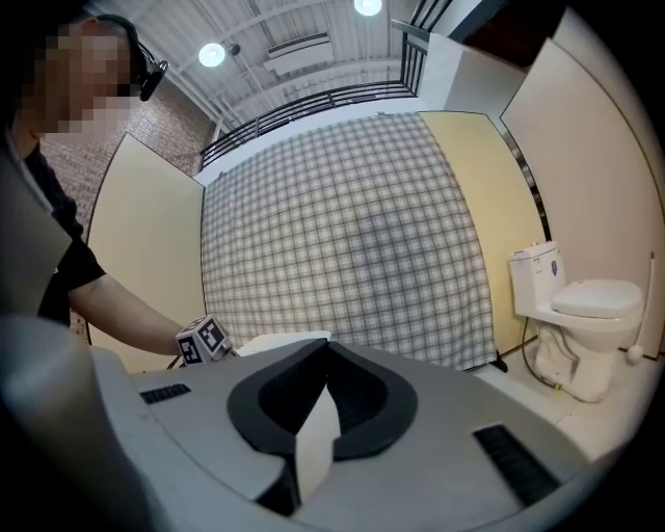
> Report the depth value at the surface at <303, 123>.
Approximately 179.2 centimetres
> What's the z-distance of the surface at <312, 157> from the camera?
Approximately 91.2 centimetres
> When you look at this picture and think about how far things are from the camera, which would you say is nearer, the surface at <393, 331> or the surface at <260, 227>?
The surface at <393, 331>
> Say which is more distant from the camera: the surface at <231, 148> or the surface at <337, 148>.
The surface at <231, 148>
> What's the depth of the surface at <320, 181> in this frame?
Approximately 88.2 centimetres
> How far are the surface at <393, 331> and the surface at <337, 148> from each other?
Approximately 114.9 centimetres
